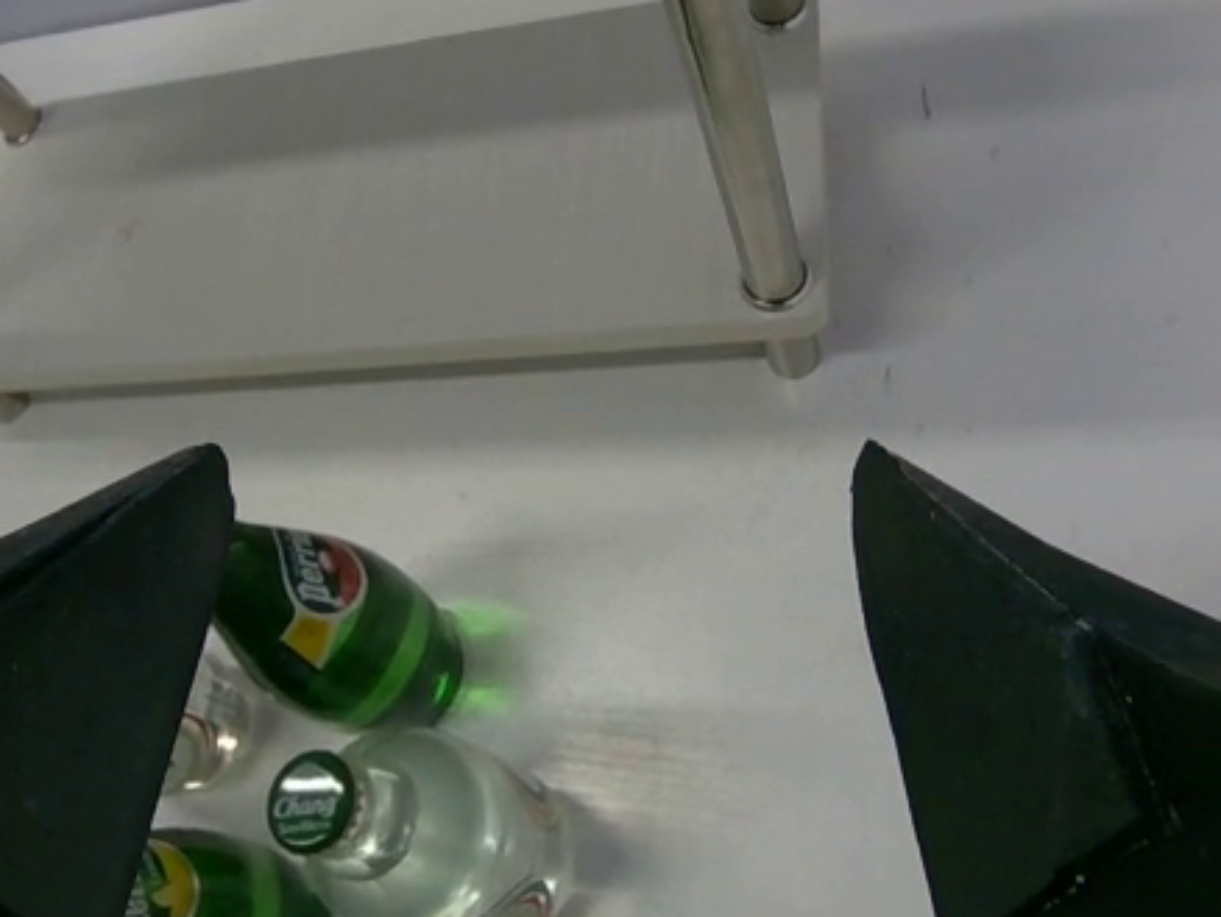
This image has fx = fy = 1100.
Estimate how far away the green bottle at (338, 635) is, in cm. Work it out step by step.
Real size: about 6.3 cm
Opposite edges: (312, 715), (366, 551)
Size in pixels = sqrt((366 - 312)^2 + (715 - 551)^2) = 173 px
Depth = focal length * real size / size in pixels = 1100 * 6.3 / 173 = 40.1 cm
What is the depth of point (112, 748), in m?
0.11
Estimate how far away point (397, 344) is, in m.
0.50
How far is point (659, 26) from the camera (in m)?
0.55
